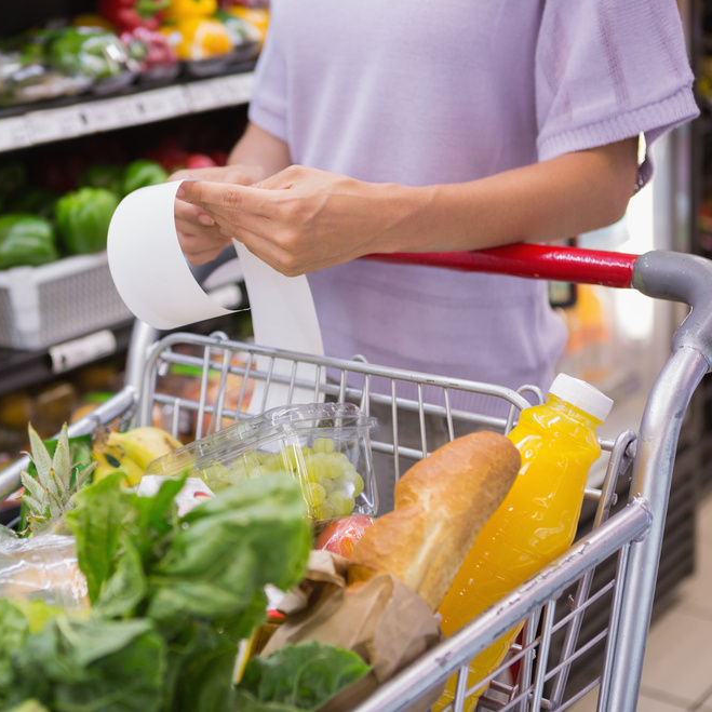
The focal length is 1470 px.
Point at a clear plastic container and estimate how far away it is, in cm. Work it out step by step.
Pixel: (290, 452)
Edges: (151, 462), (370, 458)
Size in the image = sqrt((370 - 151)^2 + (462 - 458)^2) = 219 px
Actual size: about 18.1 cm
Depth = focal length * actual size / size in the image = 1470 * 18.1 / 219 = 121.5 cm
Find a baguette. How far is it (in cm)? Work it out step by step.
Pixel: (439, 515)
Edges: (357, 582), (506, 438)
Size in the image = sqrt((506 - 357)^2 + (582 - 438)^2) = 207 px
Actual size: about 15.2 cm
Depth = focal length * actual size / size in the image = 1470 * 15.2 / 207 = 107.9 cm
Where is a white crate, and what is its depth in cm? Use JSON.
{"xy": [0, 300], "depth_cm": 212.3}
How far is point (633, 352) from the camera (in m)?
2.960
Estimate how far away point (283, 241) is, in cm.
120.7
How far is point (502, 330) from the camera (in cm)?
151.4
